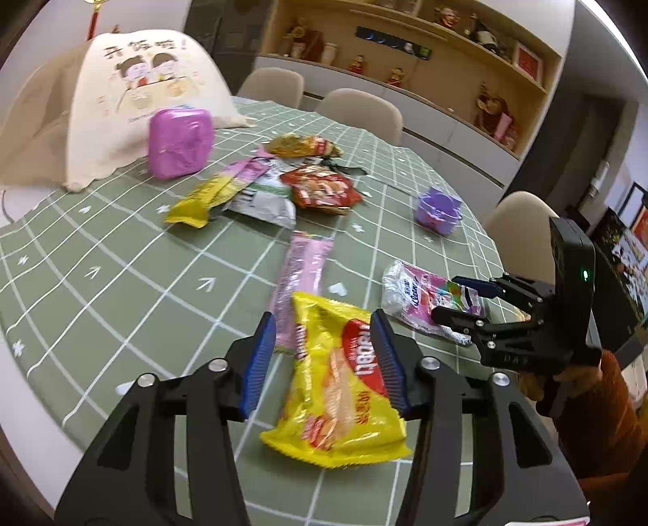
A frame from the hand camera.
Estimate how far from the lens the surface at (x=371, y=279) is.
Roughly 227 millimeters.
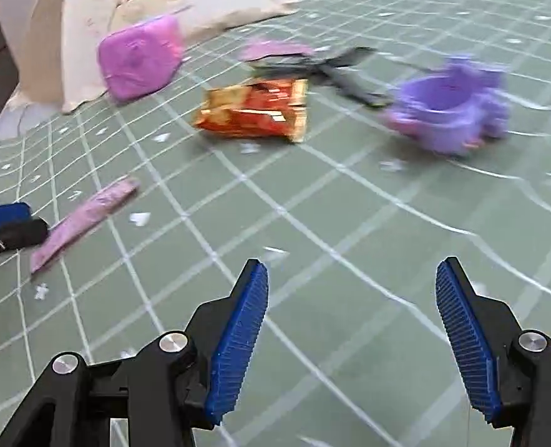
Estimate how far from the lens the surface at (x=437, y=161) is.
Roughly 227 millimeters.
